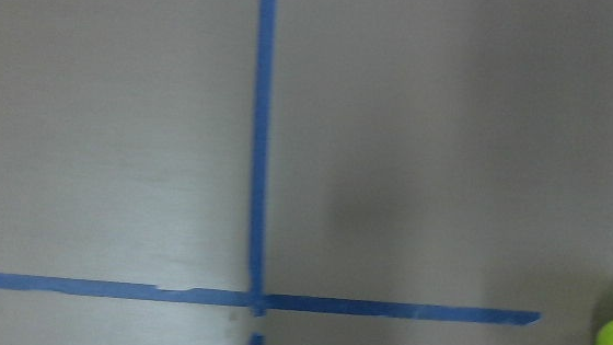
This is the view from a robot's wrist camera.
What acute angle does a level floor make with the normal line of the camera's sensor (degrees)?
roughly 87°
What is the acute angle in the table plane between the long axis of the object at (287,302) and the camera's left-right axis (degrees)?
roughly 4°
